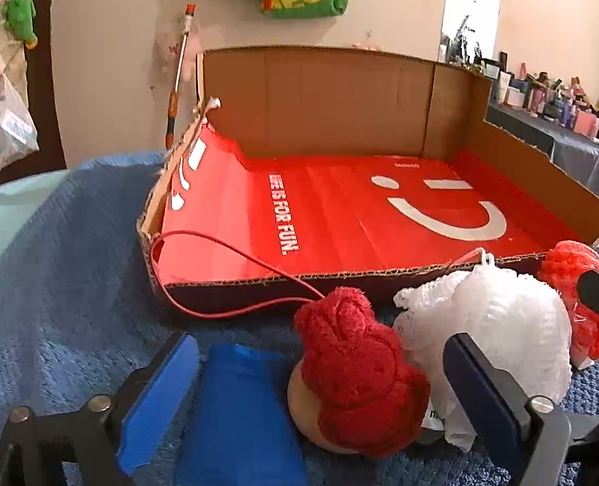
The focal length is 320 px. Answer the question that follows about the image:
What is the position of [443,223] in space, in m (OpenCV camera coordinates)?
(0.132, -0.019, 0.276)

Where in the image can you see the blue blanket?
(34, 331)

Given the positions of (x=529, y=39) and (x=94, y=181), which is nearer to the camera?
(x=94, y=181)

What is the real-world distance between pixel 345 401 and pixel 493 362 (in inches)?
2.28

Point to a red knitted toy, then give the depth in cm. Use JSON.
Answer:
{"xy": [358, 372], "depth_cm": 10.9}

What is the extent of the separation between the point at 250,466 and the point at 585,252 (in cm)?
21.6

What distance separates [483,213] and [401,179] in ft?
0.332

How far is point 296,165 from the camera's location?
1.194ft

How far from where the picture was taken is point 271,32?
3.479 ft

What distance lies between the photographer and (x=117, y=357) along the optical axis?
0.484 feet

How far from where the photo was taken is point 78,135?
119.4 cm

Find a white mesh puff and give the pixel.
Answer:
(490, 320)

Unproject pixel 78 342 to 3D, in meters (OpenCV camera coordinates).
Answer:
(-0.131, 0.058, 0.151)

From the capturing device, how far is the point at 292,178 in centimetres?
33.5

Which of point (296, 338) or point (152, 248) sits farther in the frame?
point (296, 338)

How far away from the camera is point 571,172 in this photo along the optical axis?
2.452 feet

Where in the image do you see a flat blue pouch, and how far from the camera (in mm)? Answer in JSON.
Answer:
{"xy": [239, 414], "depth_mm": 123}

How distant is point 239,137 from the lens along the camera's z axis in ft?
1.199

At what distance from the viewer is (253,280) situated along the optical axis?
15.1cm

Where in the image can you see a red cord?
(227, 315)

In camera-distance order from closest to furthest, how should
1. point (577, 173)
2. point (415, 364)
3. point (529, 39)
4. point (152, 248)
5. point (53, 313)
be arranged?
point (415, 364) → point (152, 248) → point (53, 313) → point (577, 173) → point (529, 39)

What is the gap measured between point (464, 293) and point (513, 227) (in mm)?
230

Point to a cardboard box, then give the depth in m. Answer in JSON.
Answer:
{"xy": [426, 274], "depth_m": 0.161}
